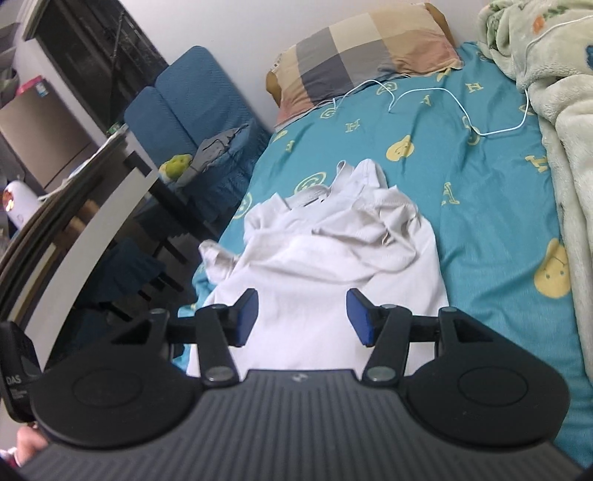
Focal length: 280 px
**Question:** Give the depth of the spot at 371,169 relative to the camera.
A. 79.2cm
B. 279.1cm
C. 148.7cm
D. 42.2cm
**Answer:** D

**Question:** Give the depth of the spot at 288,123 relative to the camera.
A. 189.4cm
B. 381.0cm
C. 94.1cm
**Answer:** C

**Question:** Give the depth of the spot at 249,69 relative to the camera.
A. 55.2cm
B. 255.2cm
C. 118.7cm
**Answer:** C

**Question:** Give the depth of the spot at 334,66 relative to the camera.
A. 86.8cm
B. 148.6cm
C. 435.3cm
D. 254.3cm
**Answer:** A

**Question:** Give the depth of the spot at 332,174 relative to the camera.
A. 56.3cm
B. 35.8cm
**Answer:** A

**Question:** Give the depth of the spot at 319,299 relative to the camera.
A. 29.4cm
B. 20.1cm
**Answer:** A

